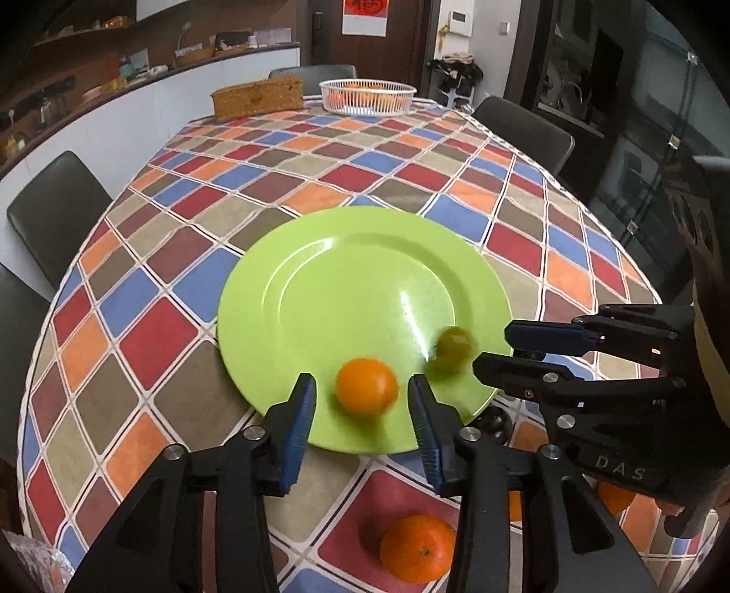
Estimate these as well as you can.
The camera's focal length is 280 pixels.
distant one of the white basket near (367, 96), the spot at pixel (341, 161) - The white basket near (367, 96).
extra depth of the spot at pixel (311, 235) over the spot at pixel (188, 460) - 178 mm.
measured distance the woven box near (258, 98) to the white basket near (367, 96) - 292 mm.
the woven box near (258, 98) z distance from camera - 548 mm.
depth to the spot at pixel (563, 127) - 1352 mm.
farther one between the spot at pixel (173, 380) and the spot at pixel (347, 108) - The spot at pixel (347, 108).
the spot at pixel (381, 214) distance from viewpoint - 256 mm.
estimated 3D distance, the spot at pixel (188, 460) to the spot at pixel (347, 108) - 739 mm.
